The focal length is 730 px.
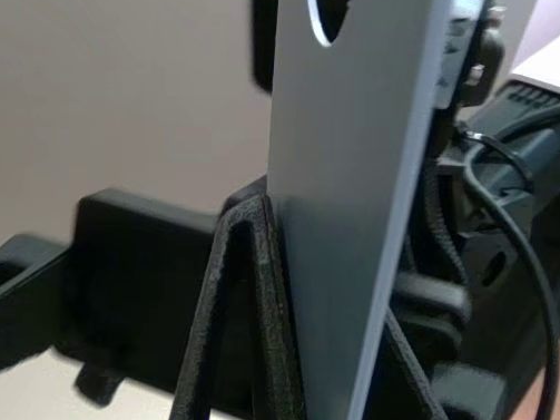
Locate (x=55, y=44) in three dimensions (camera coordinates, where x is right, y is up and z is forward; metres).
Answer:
(-0.345, 0.252, 1.082)

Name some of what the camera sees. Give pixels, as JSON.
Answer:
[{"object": "sign", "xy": [369, 119]}]

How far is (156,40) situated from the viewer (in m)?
1.124

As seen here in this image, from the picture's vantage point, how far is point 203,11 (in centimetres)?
113.3

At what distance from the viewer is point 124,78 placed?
3.694ft

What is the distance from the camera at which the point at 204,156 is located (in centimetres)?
120.0

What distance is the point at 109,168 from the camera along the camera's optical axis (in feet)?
3.802

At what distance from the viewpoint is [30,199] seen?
1.135 metres

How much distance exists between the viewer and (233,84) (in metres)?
1.177

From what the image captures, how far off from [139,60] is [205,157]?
0.622ft

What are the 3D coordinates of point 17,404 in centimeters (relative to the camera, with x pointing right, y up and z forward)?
(-32.9, -24.2, 85.8)

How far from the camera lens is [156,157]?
1177mm
